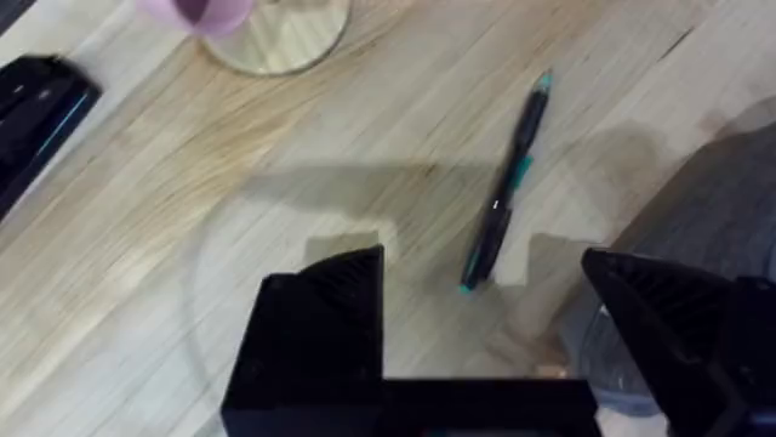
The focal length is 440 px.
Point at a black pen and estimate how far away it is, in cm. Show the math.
Pixel: (497, 214)
Edge pixels: (470, 290), (547, 70)
Span in pixels = √((547 - 470)² + (290 - 70)²) = 233 px
True span ≈ 14.7 cm
Distance from the camera = focal length × true span / span in pixels = 440 × 14.7 / 233 = 27.8 cm
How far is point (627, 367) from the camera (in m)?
0.224
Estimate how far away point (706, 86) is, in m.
0.280
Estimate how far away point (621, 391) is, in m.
0.224
